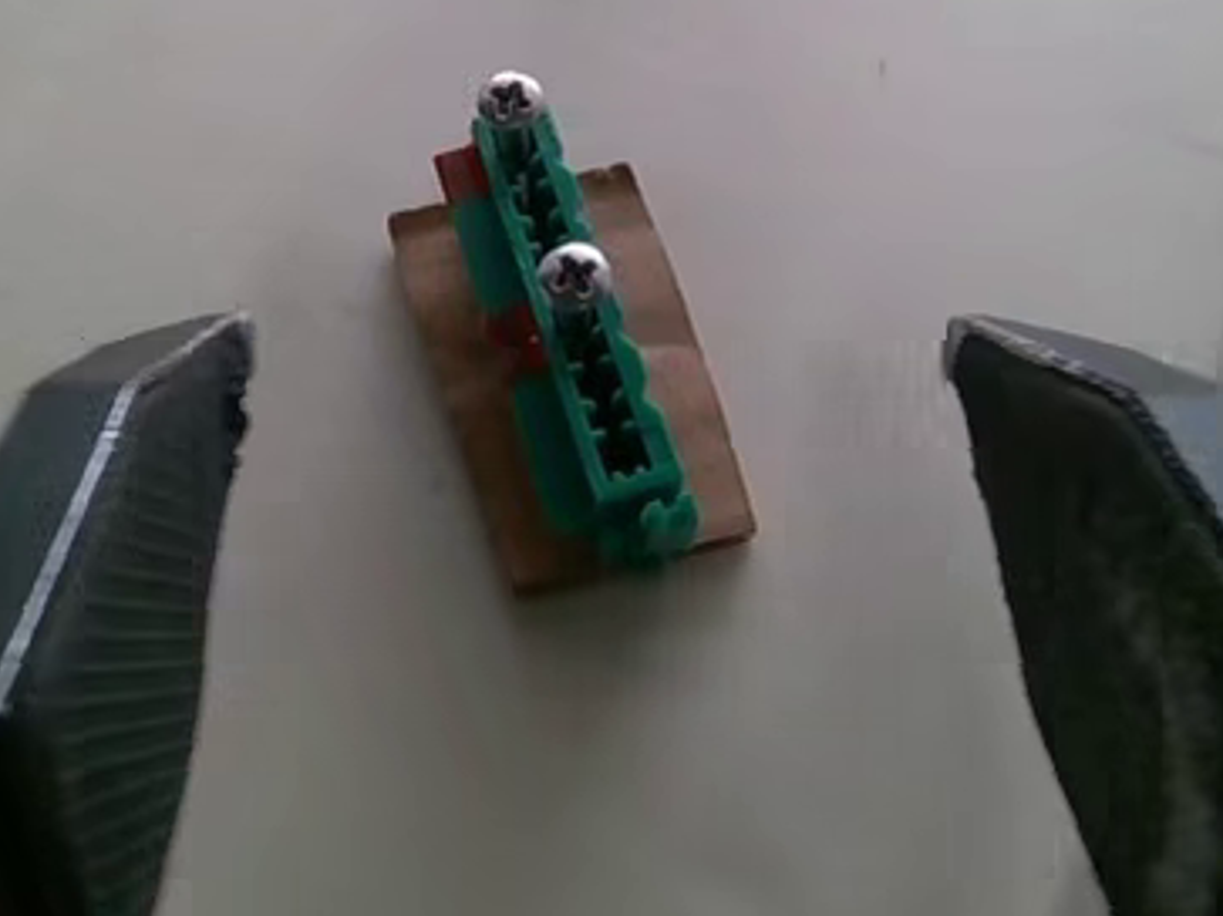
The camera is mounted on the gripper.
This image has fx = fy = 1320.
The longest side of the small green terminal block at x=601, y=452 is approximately 5 cm.
